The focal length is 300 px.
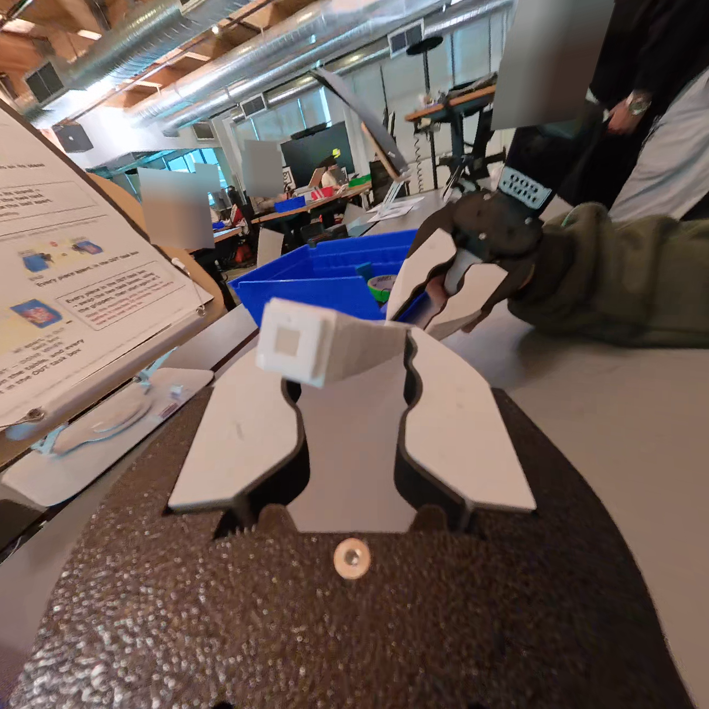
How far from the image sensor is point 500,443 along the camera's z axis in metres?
0.073

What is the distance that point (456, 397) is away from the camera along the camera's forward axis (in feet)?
0.287

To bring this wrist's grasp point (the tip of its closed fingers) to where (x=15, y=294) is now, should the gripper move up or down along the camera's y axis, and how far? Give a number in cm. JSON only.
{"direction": "up", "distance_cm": 4.5}

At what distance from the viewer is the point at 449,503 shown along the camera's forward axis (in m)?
0.064

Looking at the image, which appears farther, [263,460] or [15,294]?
[15,294]

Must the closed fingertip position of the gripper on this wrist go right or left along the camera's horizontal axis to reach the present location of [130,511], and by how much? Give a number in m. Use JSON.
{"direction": "left", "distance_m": 0.044}

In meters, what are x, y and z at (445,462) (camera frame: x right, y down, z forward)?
(0.021, 0.025, 0.069)

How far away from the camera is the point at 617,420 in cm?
22.6

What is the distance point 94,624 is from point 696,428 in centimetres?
31.9

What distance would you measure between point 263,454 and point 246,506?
0.039 ft

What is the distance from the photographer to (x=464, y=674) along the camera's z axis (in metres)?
0.038

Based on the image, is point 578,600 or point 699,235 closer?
point 578,600

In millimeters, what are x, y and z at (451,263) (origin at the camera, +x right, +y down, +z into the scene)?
(80, -75, 246)

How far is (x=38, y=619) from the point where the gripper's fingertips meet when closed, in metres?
0.302

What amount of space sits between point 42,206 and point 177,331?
0.189 m

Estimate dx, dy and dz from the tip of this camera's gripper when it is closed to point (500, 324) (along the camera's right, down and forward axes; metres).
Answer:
(0.187, -0.028, 0.236)

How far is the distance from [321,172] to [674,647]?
4066mm

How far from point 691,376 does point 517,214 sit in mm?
192

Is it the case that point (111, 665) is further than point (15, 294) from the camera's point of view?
No

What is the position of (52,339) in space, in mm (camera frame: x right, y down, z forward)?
(-279, -14, 275)

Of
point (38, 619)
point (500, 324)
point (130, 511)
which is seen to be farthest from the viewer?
point (500, 324)

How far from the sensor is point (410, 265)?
0.242 m

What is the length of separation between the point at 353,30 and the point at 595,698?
7.024m

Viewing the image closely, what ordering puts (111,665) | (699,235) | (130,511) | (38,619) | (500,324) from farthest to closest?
1. (500,324)
2. (699,235)
3. (38,619)
4. (130,511)
5. (111,665)

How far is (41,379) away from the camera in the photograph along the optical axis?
25.4 centimetres

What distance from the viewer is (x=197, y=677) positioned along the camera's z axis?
0.038m

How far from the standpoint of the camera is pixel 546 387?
27.2 cm
